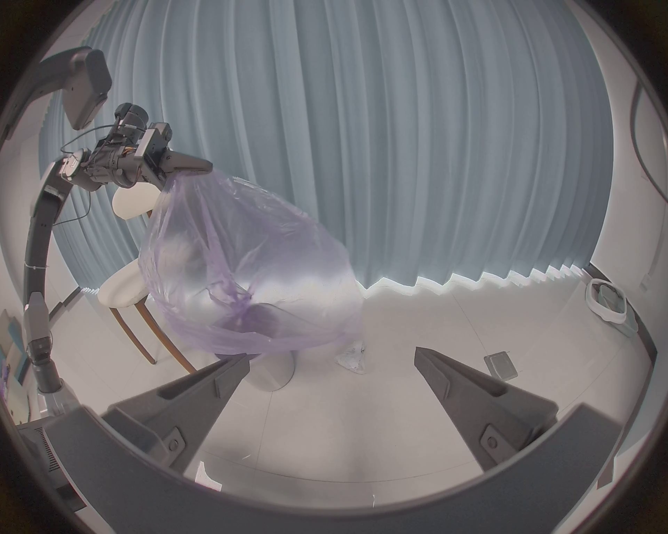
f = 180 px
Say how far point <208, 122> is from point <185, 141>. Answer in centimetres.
They're about 16.4 cm apart.
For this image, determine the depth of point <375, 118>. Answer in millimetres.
It's 494 mm away.
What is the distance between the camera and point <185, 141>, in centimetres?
Somewhere near 52.3 cm.
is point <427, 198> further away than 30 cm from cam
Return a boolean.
True
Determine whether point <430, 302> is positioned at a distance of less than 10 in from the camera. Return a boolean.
False
